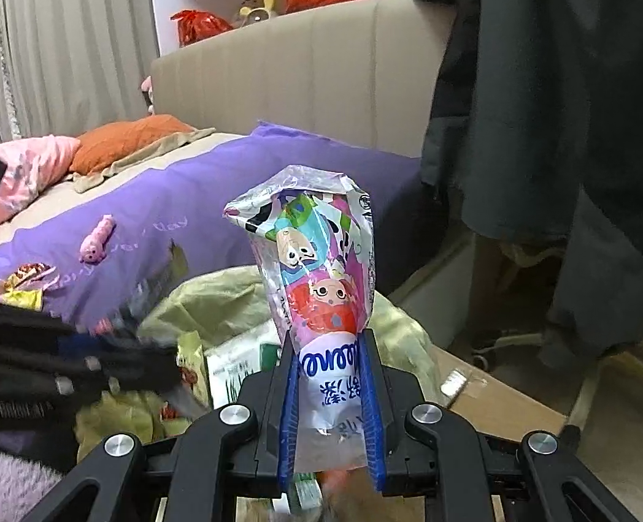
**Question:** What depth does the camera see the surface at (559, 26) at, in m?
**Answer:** Approximately 0.315 meters

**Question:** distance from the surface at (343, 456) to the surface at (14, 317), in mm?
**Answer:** Approximately 175 millimeters

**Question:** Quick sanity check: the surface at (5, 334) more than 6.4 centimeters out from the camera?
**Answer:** Yes

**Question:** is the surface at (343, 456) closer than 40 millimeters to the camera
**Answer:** No

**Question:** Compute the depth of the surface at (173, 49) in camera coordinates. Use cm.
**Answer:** Approximately 152.7 centimeters

